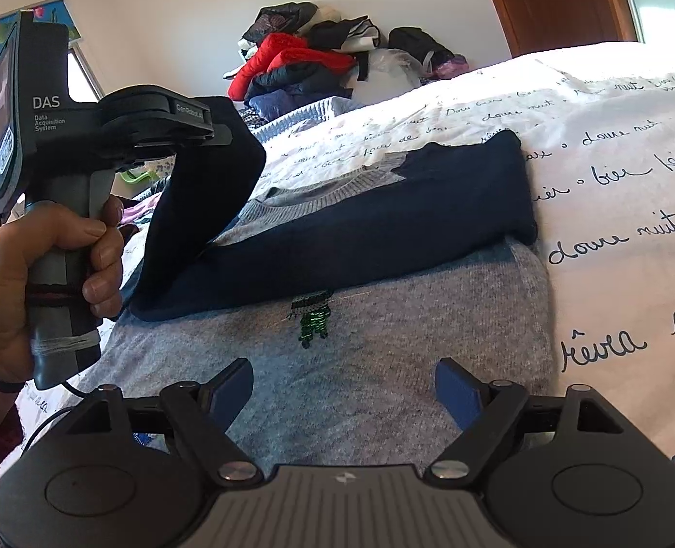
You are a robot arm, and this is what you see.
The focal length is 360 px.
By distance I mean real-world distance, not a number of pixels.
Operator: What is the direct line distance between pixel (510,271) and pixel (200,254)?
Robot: around 29.3 centimeters
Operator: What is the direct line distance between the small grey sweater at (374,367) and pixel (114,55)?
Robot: around 327.5 centimeters
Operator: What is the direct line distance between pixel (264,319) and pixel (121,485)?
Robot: around 20.7 centimeters
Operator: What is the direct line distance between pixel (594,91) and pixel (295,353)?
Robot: around 42.4 centimeters
